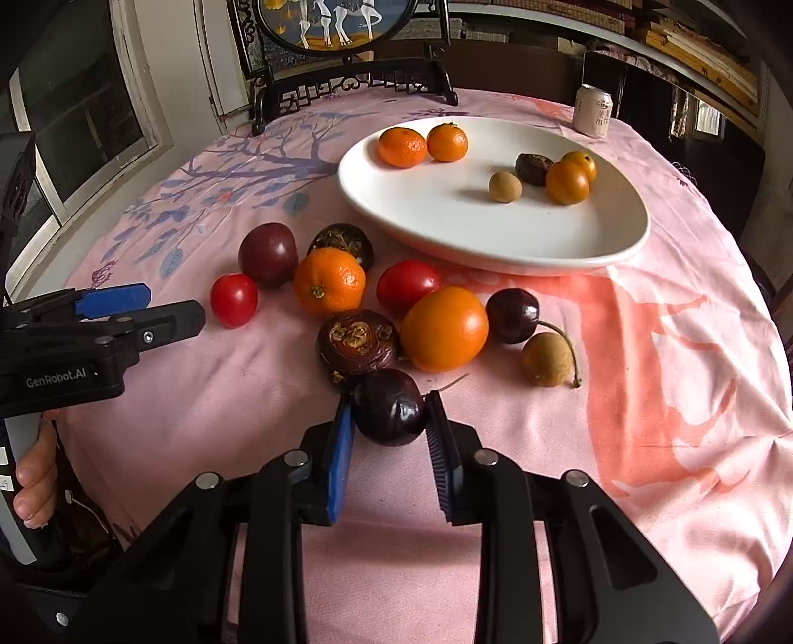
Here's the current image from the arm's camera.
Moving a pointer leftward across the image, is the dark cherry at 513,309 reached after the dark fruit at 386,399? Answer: no
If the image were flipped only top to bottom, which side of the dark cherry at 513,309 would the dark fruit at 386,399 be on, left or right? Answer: left
